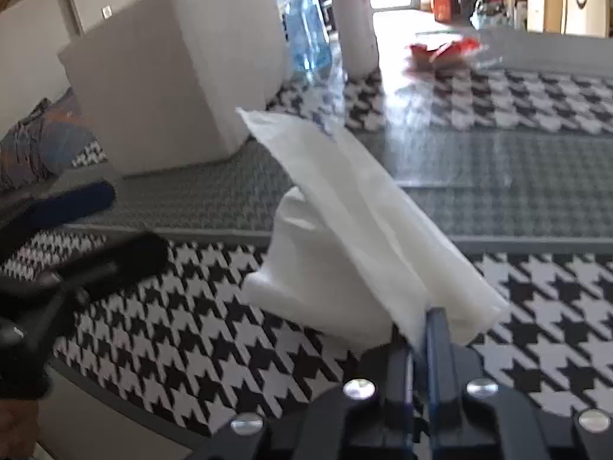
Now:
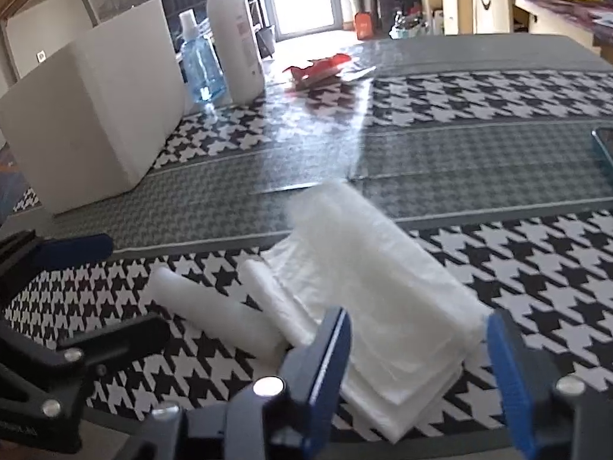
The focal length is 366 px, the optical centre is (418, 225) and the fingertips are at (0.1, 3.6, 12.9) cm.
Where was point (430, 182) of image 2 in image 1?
[581, 200]
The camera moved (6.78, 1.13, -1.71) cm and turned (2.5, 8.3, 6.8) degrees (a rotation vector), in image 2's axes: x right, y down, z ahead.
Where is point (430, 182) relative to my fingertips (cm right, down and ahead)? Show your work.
Same point in image 1: (581, 200)
Lens distortion: too large to triangulate
Estimated depth ~ 23.8 cm
Right of the camera = (x - centre x) * depth / focal length = (430 - 418) * 23.8 / 366 = 0.8 cm
Down from the camera = (y - centre y) * depth / focal length = (182 - 225) * 23.8 / 366 = -2.8 cm
From the fingertips = (right, down, depth) - fingertips = (0.8, -2.8, 23.8) - (0.1, 3.6, 12.9) = (0.7, -6.4, 10.9) cm
Between the fingers? no
